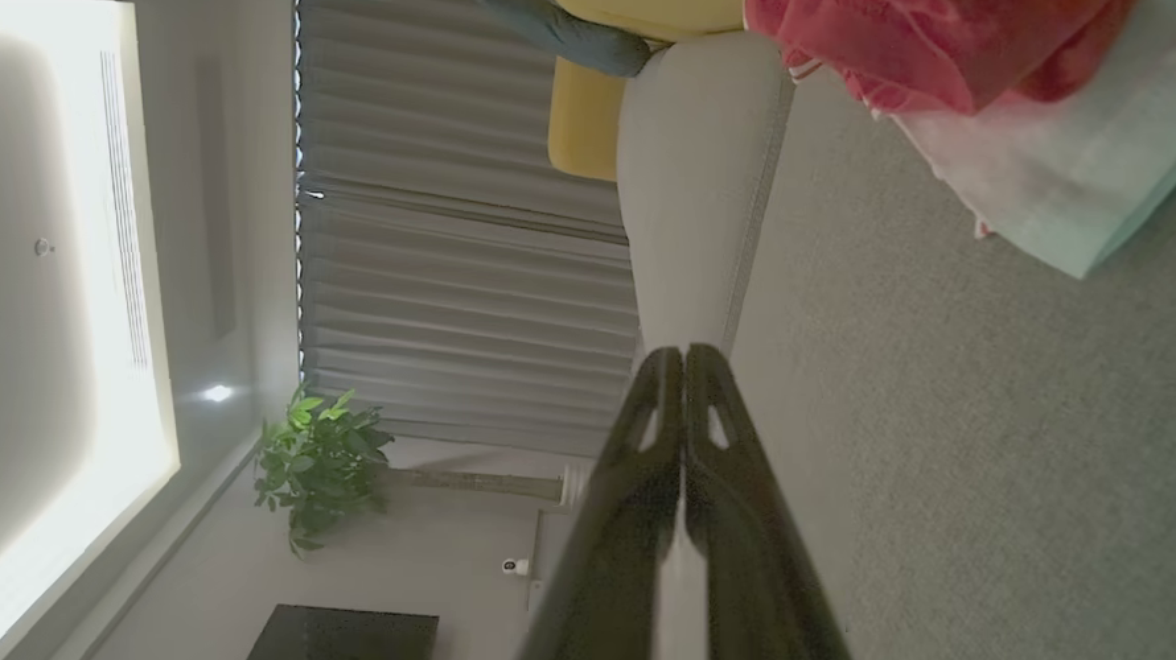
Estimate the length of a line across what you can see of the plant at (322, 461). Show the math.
True size ≈ 75.0 cm
Opposite edges: (311, 550), (330, 406)
Apparent size = √((330 − 311)² + (550 − 406)²) = 145 px
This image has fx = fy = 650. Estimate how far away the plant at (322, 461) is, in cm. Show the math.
Depth = focal length × true size / apparent size = 650 × 75.0 / 145 = 336.2 cm
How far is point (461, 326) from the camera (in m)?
4.115
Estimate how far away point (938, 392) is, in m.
0.206
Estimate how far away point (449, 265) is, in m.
3.970
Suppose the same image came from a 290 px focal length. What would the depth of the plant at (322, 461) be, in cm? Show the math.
Depth = focal length × true size / apparent size = 290 × 75.0 / 145 = 150.0 cm
